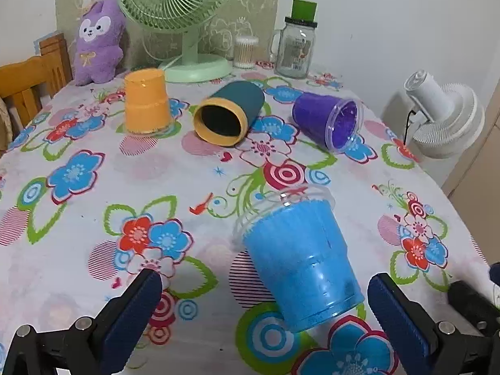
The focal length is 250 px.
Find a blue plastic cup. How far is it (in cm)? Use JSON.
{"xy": [301, 257], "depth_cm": 13.6}
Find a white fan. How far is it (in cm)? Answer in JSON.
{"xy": [442, 115], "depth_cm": 57.4}
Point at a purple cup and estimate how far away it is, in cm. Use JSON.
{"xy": [327, 121], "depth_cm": 28.1}
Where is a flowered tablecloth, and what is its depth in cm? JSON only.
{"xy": [70, 225], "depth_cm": 19.3}
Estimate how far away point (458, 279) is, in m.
0.196
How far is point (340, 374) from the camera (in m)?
0.138
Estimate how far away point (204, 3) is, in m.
0.318
